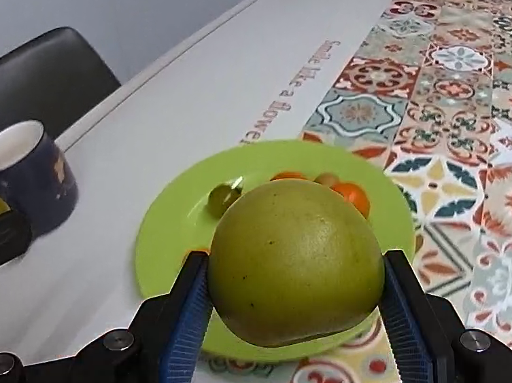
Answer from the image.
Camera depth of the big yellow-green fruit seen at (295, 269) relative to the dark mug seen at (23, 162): closer.
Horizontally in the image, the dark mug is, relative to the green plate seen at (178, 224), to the left.
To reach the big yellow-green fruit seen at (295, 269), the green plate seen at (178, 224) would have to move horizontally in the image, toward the right.
